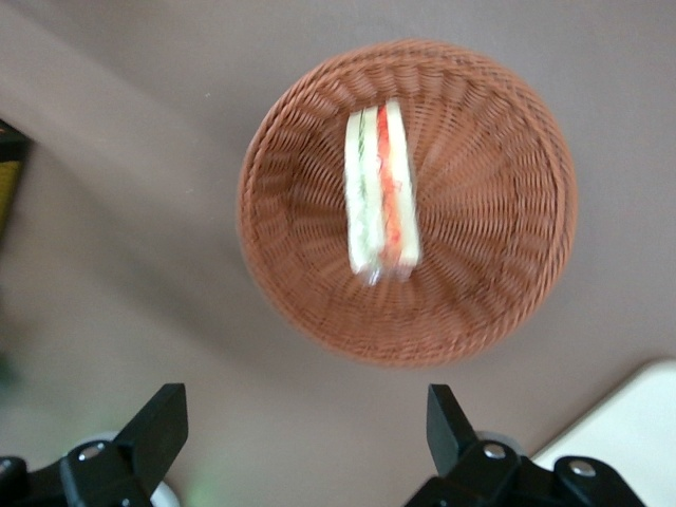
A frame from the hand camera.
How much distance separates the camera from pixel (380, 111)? 35.8 cm
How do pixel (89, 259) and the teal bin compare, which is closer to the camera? I'd need a view that shows the teal bin, and this one doesn't.
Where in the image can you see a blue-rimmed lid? I can't tell, because I don't see any blue-rimmed lid.
